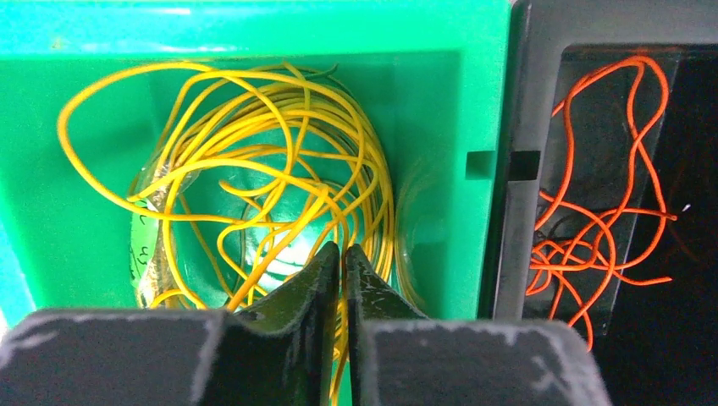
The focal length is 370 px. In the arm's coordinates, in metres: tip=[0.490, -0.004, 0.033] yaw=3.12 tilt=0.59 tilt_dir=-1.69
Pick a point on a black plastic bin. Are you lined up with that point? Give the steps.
Black plastic bin: at (574, 35)
Going straight down, the gripper lands at: (342, 236)
Gap right in the picture ≈ 0.045 m
Gap up in the picture ≈ 0.072 m
Picture right, in the arm's axes = (cos(yaw), sin(yaw)) = (cos(3.12), sin(3.12)) = (-1.000, 0.022)
Picture up, in the arm's axes = (-sin(yaw), cos(yaw)) = (-0.022, -1.000)
Move = gap right * picture right + gap up * picture up = 0.045 * (-1.000, 0.022) + 0.072 * (-0.022, -1.000) = (-0.047, -0.071) m
New position = tip + move = (0.490, -0.004) + (-0.047, -0.071) = (0.443, -0.075) m
Length of the move = sqrt((-0.047)^2 + (-0.071)^2) = 0.085 m
Lined up (within 0.02 m)? 0.085 >= 0.02, so no
